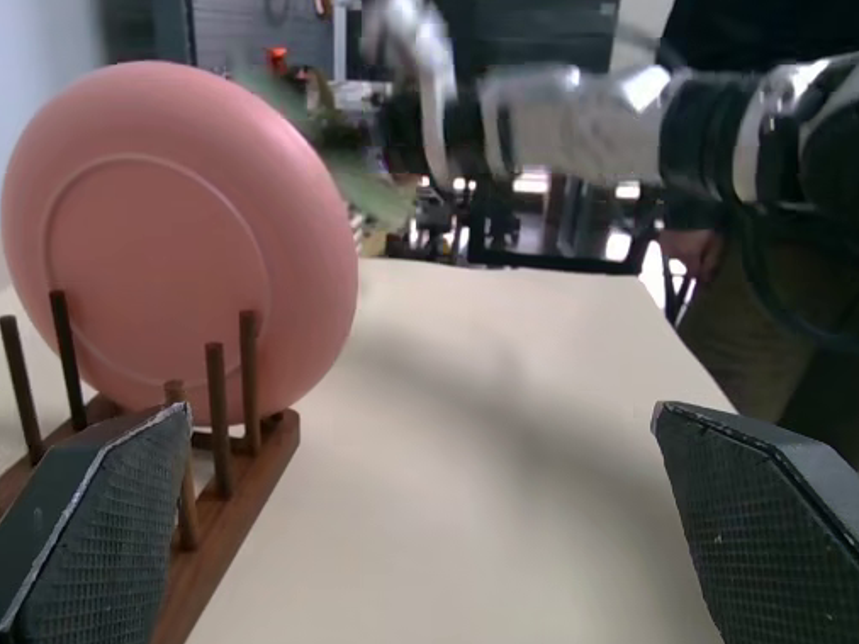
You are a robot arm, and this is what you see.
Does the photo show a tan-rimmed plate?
No.
